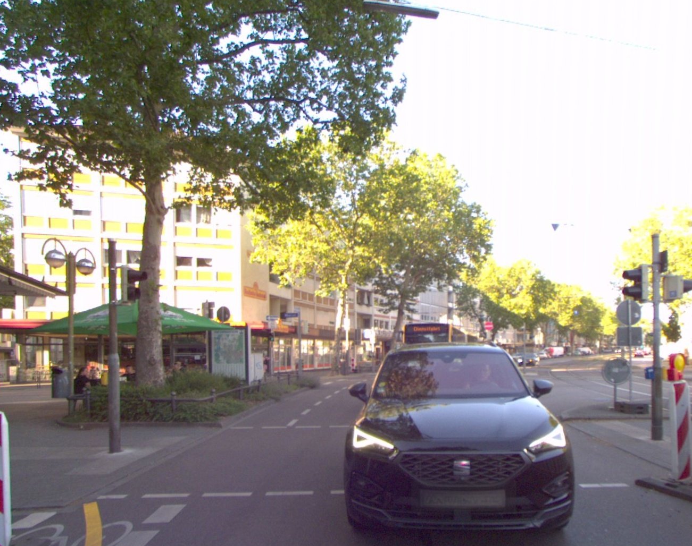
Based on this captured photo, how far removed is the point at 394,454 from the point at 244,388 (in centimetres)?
1223

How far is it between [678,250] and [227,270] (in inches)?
1814

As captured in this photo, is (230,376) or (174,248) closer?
(230,376)

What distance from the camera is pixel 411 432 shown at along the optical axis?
3768 mm

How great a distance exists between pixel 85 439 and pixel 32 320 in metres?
22.0

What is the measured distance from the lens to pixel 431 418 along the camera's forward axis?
4209mm

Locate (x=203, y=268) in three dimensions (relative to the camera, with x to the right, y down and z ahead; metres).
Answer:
(-9.15, -0.14, 32.91)

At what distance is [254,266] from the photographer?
35349 mm

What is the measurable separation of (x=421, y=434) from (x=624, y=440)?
6289 mm

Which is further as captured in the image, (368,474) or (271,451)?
(271,451)

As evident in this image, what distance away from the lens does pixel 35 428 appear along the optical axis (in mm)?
10873

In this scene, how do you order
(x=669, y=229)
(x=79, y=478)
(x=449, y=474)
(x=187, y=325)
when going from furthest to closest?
(x=669, y=229), (x=187, y=325), (x=79, y=478), (x=449, y=474)

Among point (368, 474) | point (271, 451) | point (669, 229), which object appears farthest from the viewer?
point (669, 229)

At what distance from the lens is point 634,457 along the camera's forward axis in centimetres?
660

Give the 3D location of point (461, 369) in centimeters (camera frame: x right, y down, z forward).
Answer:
(122, 100, 489)

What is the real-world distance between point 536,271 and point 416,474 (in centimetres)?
7858

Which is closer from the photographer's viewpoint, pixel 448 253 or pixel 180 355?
pixel 180 355

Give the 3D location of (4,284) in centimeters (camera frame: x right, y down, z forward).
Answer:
(-874, 38, 1332)

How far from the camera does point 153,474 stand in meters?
6.71

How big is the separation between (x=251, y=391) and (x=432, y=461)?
41.2ft

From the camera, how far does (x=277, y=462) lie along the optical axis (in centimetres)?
717

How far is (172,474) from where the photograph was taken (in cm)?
672

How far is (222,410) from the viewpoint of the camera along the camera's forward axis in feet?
35.8
